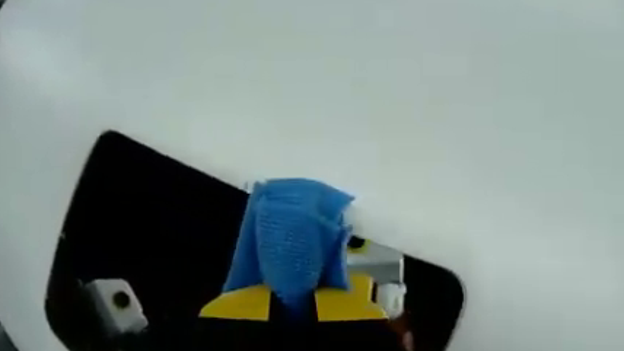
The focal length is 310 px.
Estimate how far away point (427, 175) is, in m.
0.133
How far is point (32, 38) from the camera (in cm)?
27.0
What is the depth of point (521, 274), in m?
0.107
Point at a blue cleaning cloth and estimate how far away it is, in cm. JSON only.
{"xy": [293, 230], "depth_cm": 10.4}
